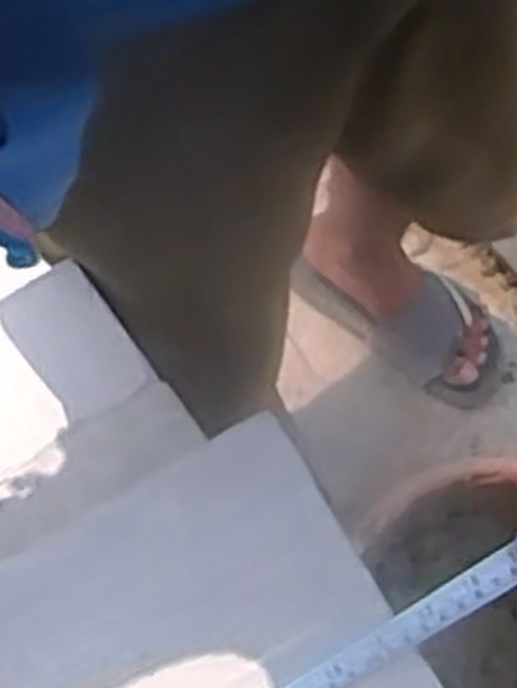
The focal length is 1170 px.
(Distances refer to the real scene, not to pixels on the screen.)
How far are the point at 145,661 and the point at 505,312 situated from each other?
93.9cm

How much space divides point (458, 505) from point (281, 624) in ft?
2.087

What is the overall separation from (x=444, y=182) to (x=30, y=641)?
494 millimetres

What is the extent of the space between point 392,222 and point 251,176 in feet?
2.173

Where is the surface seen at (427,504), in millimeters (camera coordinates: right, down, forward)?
(169, 161, 1155)

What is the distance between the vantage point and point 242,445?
0.576m

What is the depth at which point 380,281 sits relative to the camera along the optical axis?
4.426 ft

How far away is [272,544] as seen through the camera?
1.827 feet

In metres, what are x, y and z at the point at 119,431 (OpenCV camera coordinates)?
(-0.081, 0.052, 0.693)

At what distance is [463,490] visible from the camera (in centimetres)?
113.6

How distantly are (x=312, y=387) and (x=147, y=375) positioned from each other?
0.686 m

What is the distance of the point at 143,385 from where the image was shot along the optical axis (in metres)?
0.701

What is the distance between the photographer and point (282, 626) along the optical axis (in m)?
0.541

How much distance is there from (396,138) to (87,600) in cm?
41.9

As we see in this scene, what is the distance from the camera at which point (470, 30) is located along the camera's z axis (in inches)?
27.28

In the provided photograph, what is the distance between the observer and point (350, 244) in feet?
4.292

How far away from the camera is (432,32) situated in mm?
695

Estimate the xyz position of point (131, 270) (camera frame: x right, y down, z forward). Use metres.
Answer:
(-0.072, -0.041, 0.680)
